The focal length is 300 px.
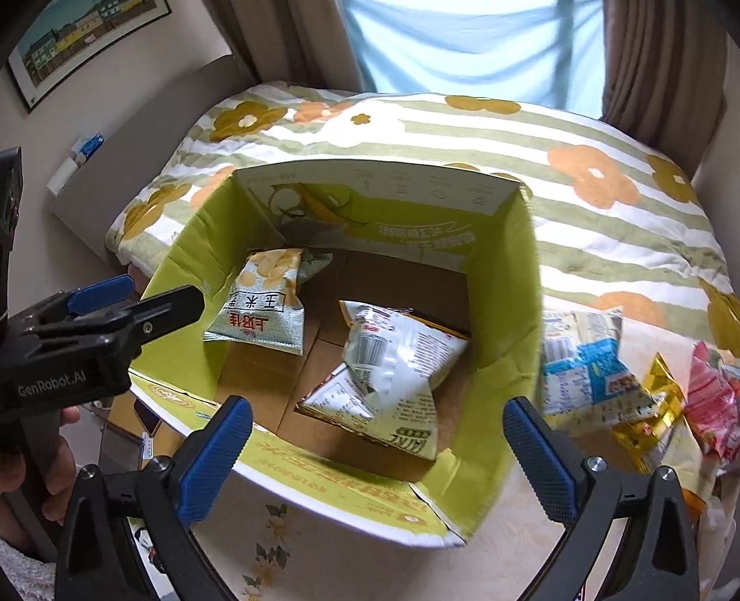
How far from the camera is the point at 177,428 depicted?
0.149 m

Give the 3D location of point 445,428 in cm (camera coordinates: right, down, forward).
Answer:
(6.4, 10.9, 23.3)

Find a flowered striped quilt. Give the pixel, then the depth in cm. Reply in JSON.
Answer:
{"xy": [569, 144], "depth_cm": 64.8}

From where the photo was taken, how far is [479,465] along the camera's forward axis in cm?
14.9

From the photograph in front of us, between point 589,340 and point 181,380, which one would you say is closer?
point 589,340

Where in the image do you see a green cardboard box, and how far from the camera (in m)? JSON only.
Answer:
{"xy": [500, 323], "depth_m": 0.202}

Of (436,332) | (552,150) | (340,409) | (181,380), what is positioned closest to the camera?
(340,409)

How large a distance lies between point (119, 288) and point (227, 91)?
4.466 ft

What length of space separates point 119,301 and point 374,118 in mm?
922

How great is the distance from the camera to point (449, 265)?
0.307m

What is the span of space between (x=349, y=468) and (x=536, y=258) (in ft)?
0.718

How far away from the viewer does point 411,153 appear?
0.735 metres

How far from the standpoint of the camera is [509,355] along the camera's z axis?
17.5 centimetres

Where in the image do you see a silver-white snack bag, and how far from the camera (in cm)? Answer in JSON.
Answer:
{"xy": [394, 366], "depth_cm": 19.9}

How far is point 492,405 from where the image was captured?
0.567 feet

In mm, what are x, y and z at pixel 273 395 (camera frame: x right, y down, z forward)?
(-96, 94, 277)

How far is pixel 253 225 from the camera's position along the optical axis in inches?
13.38

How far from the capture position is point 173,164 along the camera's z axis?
33.78 inches

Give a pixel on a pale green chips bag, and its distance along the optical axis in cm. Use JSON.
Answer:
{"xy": [262, 303], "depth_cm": 26.7}

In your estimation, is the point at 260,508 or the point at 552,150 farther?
the point at 552,150

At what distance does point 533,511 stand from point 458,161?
0.748 meters
